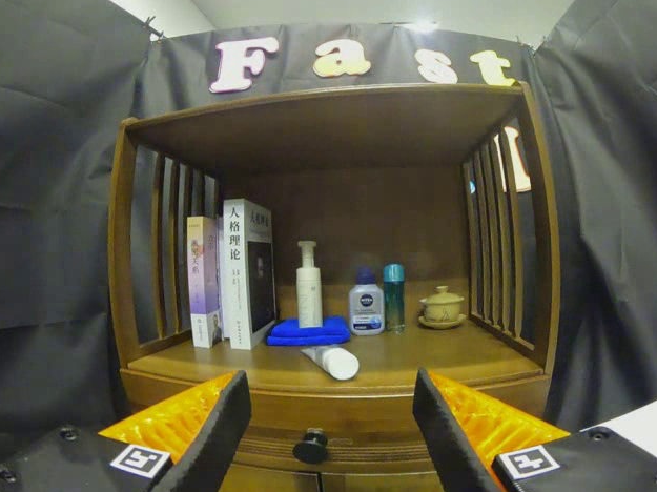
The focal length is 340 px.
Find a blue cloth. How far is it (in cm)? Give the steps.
Position in the image: (288, 333)
Edge pixels: (270, 334), (348, 329)
Size in the image = sqrt((348 - 270)^2 + (334 - 329)^2) = 78 px
Physical size ≈ 12.8 cm
Distance = focal length * physical size / size in the image = 340 * 12.8 / 78 = 55.8 cm
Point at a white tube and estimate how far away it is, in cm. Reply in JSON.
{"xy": [330, 356], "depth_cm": 37.5}
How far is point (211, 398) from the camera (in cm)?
11.4
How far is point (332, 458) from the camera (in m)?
0.33
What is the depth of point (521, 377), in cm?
33.0
